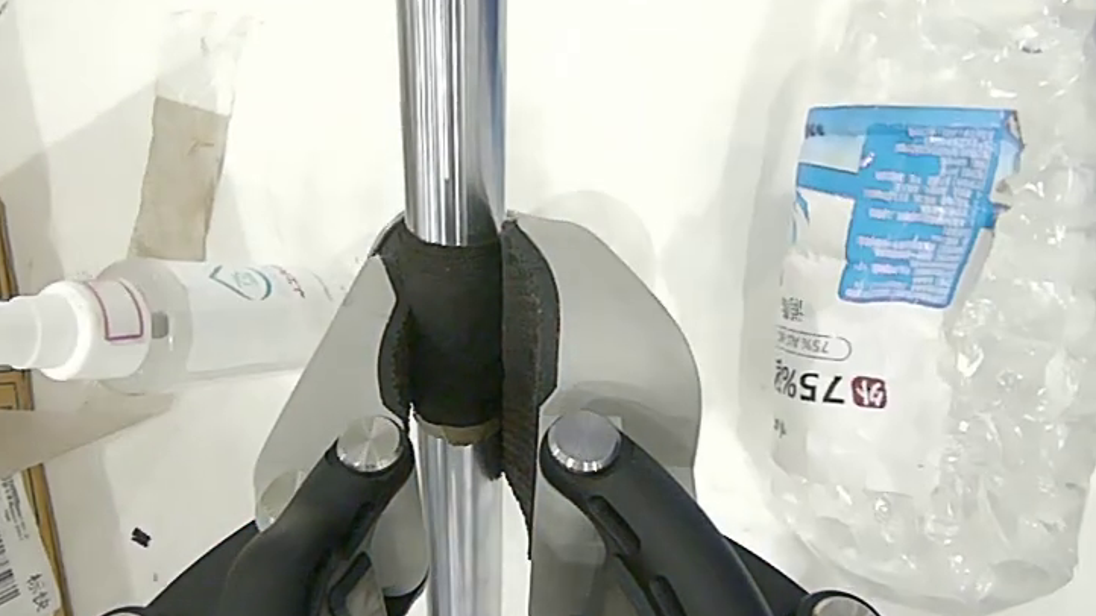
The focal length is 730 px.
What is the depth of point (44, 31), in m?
0.377
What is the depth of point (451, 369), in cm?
11.8
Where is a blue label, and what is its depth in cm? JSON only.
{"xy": [920, 173], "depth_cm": 15.4}
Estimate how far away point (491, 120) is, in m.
0.110
